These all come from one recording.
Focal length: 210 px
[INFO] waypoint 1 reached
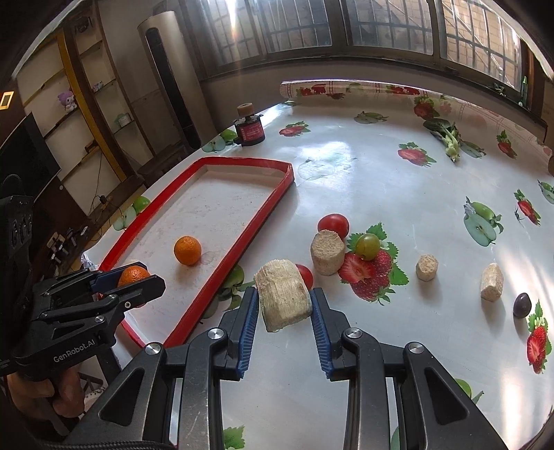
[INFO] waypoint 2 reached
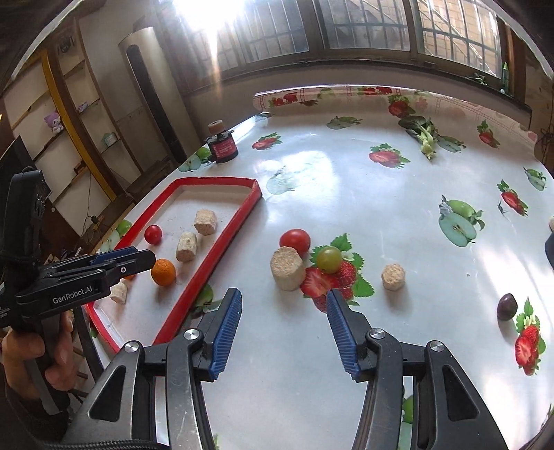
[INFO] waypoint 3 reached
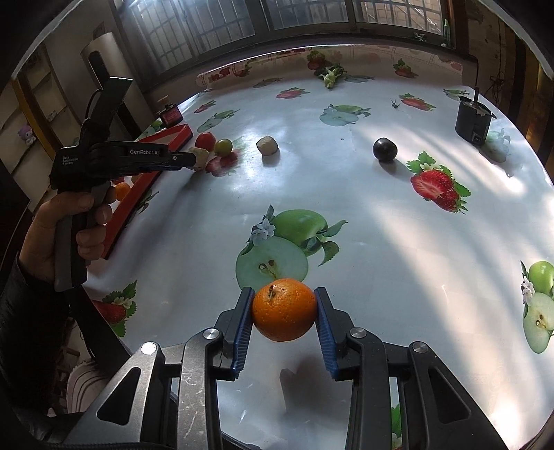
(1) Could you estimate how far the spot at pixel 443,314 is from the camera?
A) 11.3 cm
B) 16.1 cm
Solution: A
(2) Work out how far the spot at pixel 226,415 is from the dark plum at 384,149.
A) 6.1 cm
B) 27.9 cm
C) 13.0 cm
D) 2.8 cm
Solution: B
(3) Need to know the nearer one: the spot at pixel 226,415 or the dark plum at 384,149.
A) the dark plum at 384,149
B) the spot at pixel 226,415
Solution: B
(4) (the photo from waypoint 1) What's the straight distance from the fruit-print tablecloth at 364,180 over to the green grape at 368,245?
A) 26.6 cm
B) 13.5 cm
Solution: B
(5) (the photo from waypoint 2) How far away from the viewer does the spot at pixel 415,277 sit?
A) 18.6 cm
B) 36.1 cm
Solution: A
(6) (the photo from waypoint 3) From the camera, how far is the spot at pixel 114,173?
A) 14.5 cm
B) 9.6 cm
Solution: A
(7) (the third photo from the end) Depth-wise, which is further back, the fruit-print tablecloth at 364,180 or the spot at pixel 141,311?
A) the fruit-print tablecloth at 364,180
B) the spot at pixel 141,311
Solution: A
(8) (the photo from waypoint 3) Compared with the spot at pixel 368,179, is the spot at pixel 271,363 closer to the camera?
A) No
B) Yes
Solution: B
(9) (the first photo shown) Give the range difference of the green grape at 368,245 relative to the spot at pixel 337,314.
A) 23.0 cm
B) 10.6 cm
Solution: B
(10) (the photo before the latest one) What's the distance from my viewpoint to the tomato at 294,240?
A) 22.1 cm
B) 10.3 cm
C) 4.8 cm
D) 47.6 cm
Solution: A
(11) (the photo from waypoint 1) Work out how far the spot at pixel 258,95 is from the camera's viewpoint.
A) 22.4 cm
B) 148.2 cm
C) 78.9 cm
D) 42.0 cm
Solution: B
